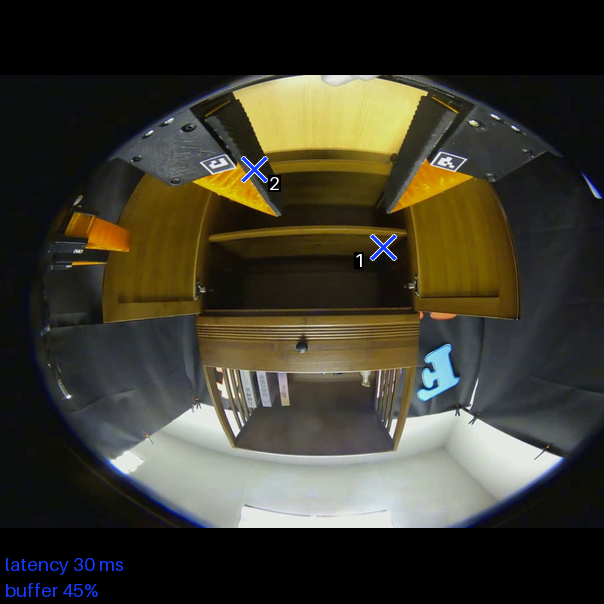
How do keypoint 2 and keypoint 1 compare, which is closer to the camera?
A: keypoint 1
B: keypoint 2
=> B
